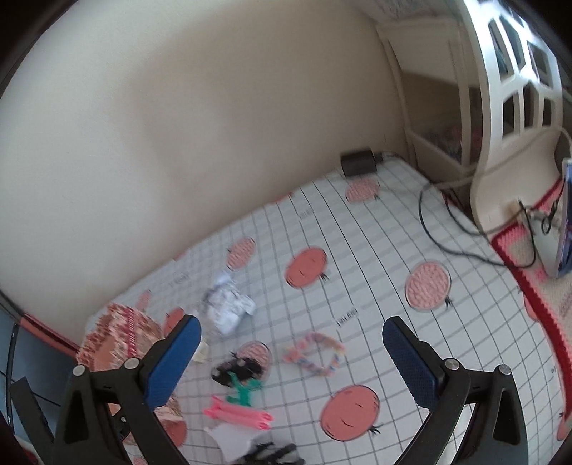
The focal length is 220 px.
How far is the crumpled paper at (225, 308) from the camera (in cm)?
31.6
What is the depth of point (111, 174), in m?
0.384
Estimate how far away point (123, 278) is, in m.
0.607
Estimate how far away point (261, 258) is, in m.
0.387
